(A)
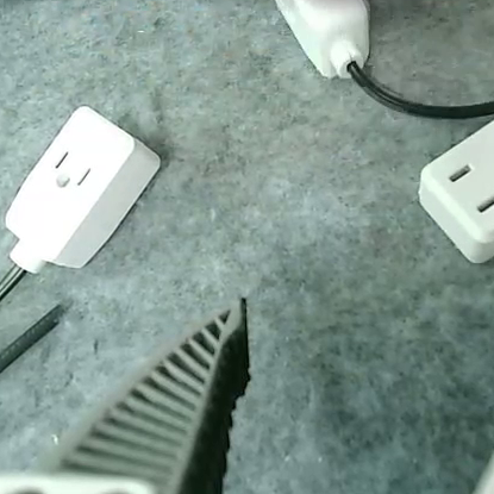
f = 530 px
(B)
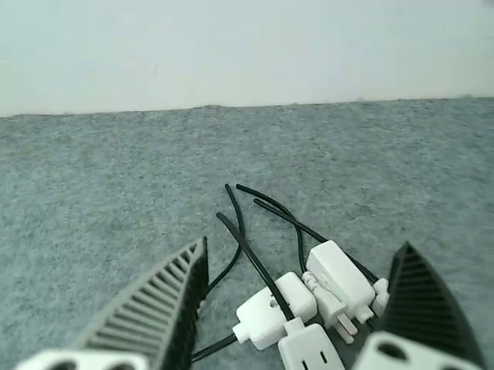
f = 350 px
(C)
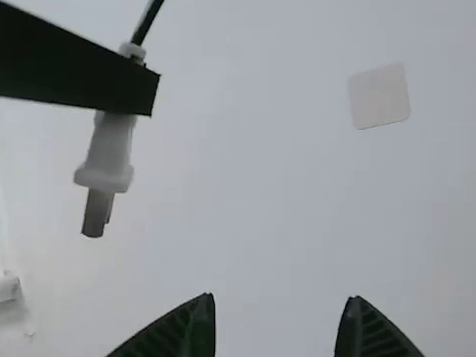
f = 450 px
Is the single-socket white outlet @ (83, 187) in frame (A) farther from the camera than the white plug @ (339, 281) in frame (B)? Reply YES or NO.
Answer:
NO.
